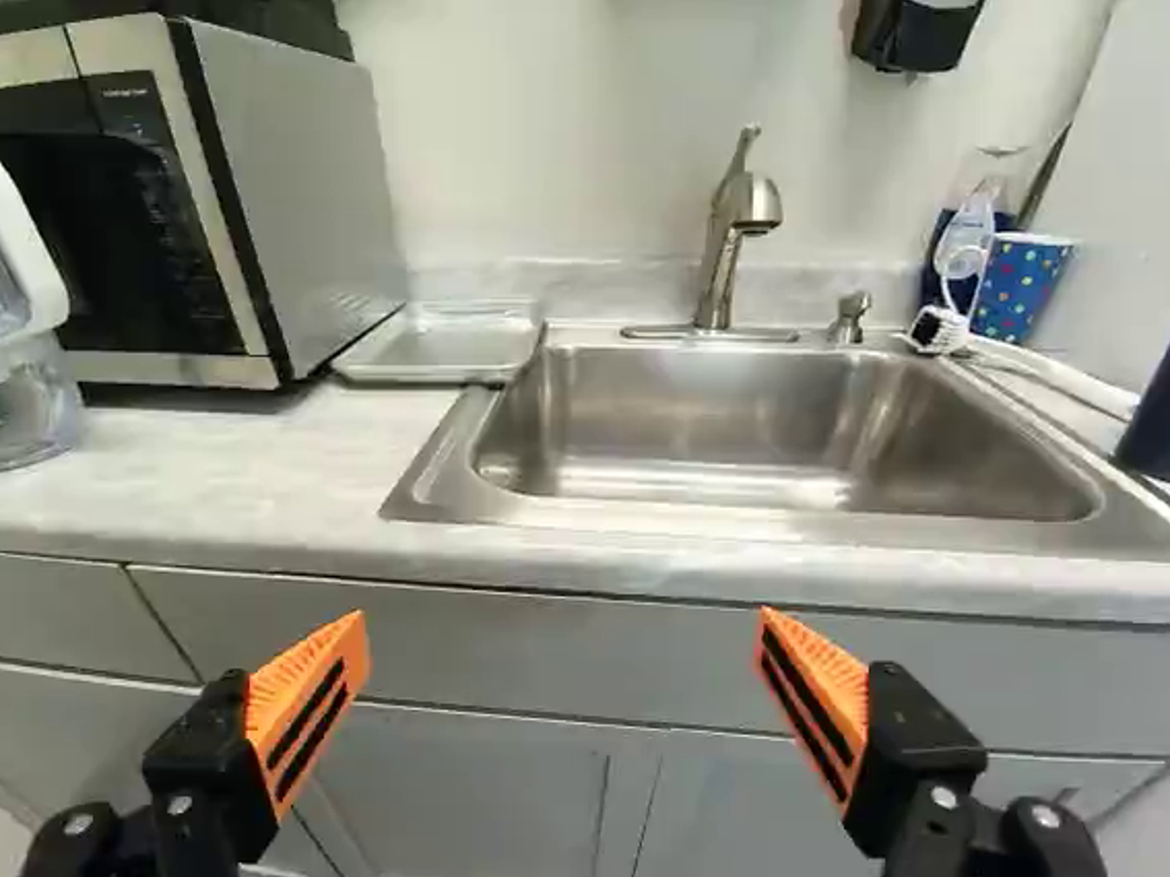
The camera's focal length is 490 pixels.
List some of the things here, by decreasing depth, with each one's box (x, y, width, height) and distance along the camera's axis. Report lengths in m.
- metal tray: [332, 299, 213, 87], 0.715 m
- metal faucet: [825, 291, 48, 56], 0.704 m
- blue polka dot cup: [970, 231, 105, 114], 0.589 m

